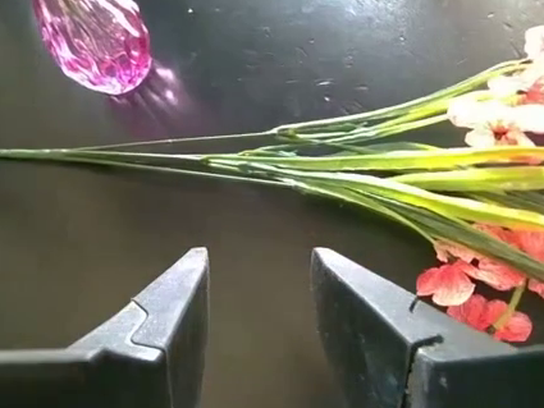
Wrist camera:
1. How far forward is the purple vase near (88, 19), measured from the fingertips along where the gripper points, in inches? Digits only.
5.8
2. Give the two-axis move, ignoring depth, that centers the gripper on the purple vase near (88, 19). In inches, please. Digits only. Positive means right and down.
(-3.4, -2.6)
